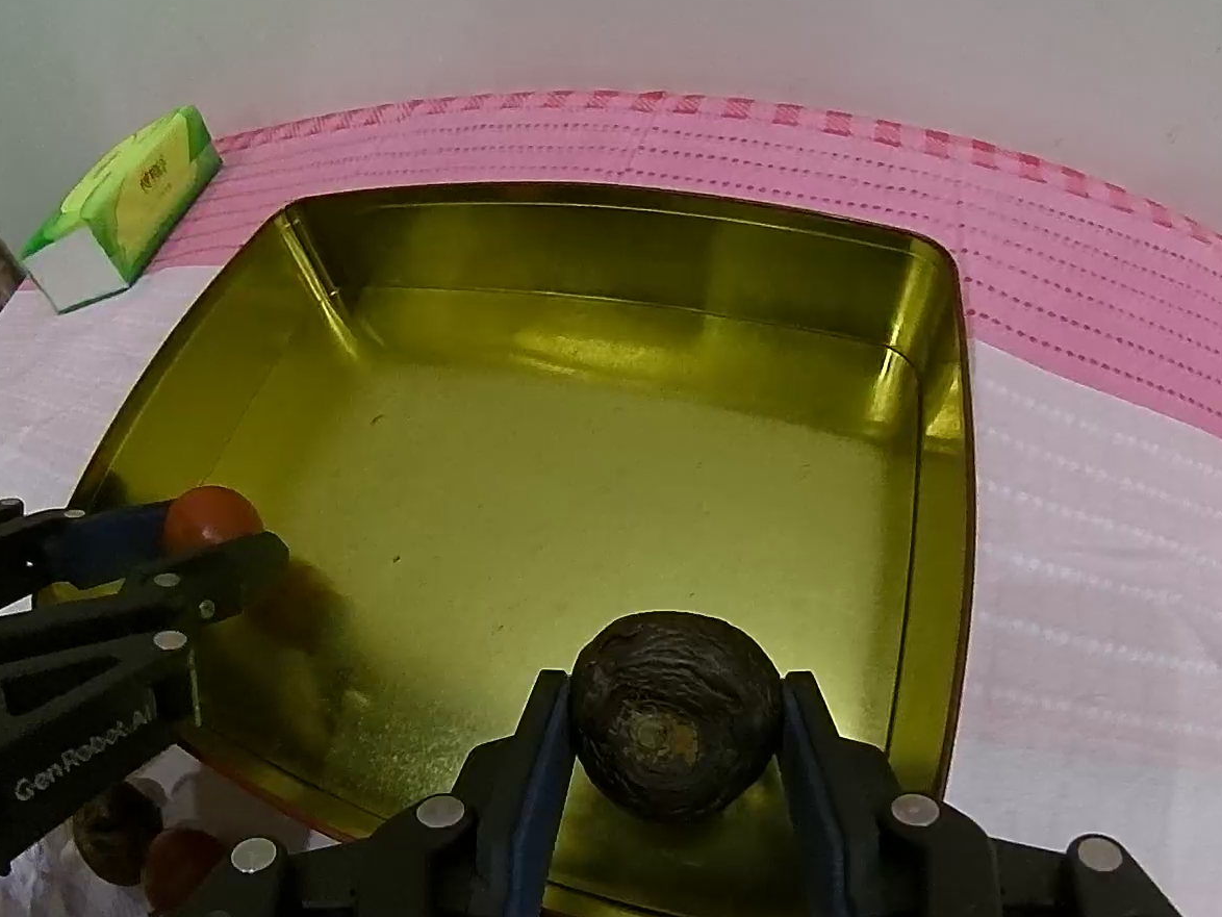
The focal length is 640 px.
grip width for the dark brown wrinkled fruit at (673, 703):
1.4 inches
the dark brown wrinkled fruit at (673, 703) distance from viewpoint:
4.0 inches
